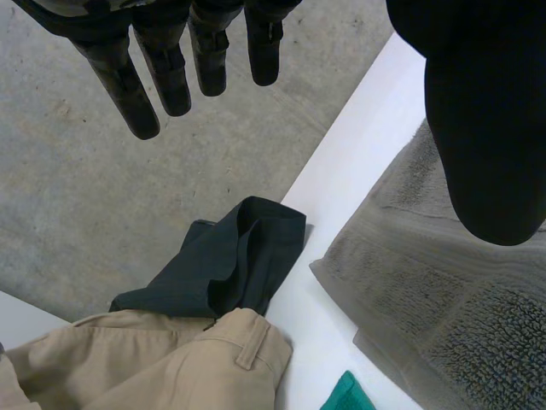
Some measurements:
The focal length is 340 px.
What distance is the spot at pixel x=265, y=279 from the camera at, in centimetres? Leave out the unit. -> 42.9
What depth would a depth sensor at the camera report for the spot at pixel x=511, y=261, in centimetres? Leave out the unit. -> 20.1
Compute the norm of the vector from the spot at pixel x=265, y=279 to the spot at pixel x=267, y=133. I need it in centimetres. Leave out the unit. -> 32.6
For the log: distance between the spot at pixel x=69, y=173 and the spot at pixel x=8, y=314, in centimetres? Leave out the unit. -> 25.2
Distance of the spot at pixel x=8, y=314 from the lens, in centimetres? Leave out the unit. -> 55.0
